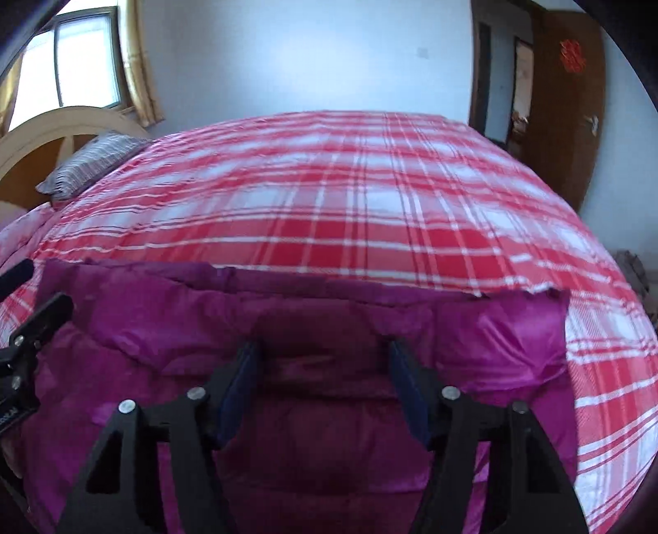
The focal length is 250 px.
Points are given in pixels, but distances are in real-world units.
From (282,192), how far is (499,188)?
391 mm

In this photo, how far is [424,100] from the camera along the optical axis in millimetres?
1561

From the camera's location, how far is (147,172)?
58.3 cm

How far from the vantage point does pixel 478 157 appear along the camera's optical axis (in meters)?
0.48

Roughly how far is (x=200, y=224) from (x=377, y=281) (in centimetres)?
25.1

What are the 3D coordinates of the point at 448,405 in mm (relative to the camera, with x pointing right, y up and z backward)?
(41, -41, -67)

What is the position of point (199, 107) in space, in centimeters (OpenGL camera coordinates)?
(-114.1, 160.4, -173.1)

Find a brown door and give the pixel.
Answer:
(567, 102)

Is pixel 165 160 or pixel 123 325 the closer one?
pixel 123 325

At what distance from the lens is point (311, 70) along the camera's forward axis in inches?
58.92

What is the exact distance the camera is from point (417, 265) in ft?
0.77

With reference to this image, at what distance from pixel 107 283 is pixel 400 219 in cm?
31.0

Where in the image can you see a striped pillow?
[90,164]

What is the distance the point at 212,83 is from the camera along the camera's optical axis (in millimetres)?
1561

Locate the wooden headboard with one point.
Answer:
(49, 127)

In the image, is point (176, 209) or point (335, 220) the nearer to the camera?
point (335, 220)

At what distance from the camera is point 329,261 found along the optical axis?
0.808ft

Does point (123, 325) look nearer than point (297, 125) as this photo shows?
Yes

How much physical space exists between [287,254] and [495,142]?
4441 millimetres

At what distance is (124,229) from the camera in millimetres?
348
